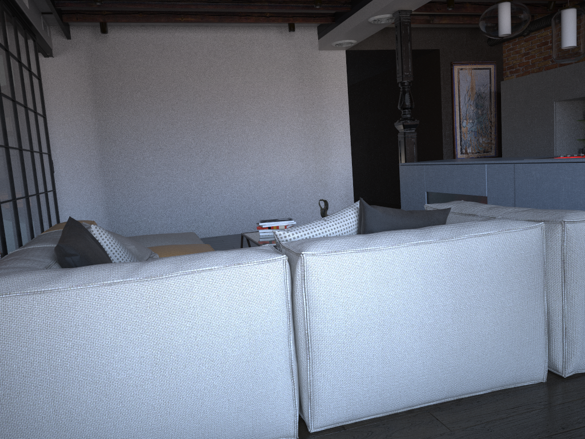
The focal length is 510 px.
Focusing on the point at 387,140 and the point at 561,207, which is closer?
the point at 561,207

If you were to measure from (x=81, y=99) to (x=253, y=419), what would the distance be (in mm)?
5573

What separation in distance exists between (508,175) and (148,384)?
9.88 ft

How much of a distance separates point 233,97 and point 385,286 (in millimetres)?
5405

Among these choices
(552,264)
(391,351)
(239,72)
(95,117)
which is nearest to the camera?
(391,351)

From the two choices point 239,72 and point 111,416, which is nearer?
point 111,416

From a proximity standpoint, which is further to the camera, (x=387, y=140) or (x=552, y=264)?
(x=387, y=140)

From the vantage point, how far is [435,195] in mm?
4610

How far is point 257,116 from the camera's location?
6839 millimetres

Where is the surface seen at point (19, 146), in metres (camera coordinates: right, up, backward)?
(-2.14, 0.60, -3.96)

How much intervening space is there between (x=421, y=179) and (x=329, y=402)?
3.35m

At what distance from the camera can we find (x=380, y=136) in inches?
380

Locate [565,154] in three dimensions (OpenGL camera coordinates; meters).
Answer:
(3.34, 0.84, -6.20)

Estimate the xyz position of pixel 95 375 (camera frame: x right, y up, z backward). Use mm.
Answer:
(-585, -453, -1506)

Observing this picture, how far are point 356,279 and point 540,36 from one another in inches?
269

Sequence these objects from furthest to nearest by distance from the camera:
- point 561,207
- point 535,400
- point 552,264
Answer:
1. point 561,207
2. point 552,264
3. point 535,400

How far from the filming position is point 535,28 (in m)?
6.82

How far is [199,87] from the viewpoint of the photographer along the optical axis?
6.58 m

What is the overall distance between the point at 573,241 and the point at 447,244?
55 cm

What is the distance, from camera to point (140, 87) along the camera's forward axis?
251 inches

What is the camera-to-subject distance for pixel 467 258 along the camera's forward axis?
1.87 m

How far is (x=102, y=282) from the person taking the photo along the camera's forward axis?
1.55 meters

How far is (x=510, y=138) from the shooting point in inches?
270
